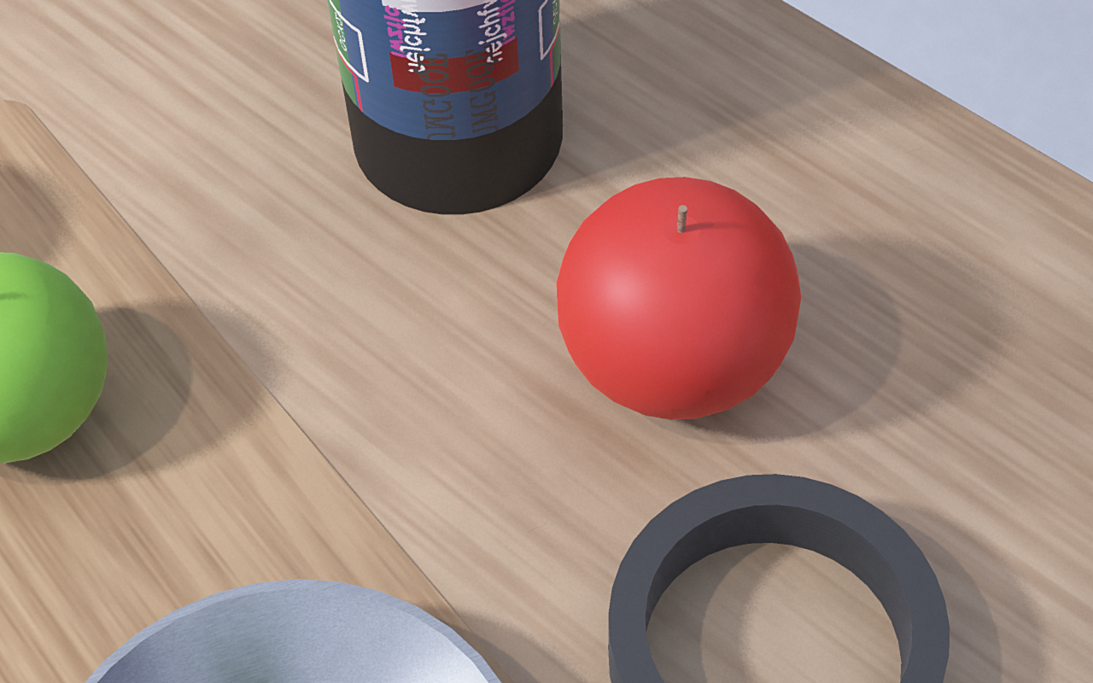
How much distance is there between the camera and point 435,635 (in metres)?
0.53

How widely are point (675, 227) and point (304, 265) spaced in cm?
14.8

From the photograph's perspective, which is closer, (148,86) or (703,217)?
(703,217)

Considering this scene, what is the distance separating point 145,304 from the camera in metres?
0.62

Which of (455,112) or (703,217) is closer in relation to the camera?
(703,217)

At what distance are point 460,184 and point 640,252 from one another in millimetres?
105

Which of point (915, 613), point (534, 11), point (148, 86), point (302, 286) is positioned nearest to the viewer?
point (915, 613)

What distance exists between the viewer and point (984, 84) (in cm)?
184.0

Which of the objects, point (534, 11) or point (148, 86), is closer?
point (534, 11)

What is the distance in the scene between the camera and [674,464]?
585 mm

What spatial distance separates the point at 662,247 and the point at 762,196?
109 mm

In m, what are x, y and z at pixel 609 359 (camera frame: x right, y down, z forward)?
(0.019, 0.005, 0.554)

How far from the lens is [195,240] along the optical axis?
2.103ft

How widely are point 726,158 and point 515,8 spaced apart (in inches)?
4.60

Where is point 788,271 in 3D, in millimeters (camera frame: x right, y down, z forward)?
(73, -21, 560)

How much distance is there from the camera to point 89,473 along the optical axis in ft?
1.93

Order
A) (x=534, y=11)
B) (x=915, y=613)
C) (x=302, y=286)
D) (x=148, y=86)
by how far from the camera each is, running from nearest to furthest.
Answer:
(x=915, y=613), (x=534, y=11), (x=302, y=286), (x=148, y=86)

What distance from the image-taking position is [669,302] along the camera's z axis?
542mm

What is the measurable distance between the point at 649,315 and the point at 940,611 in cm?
11.9

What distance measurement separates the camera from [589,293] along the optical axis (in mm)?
553

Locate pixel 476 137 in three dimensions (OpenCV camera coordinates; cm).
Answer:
(-2.3, -6.8, 61.2)

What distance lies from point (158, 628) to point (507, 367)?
0.15m

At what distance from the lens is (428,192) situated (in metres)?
0.64
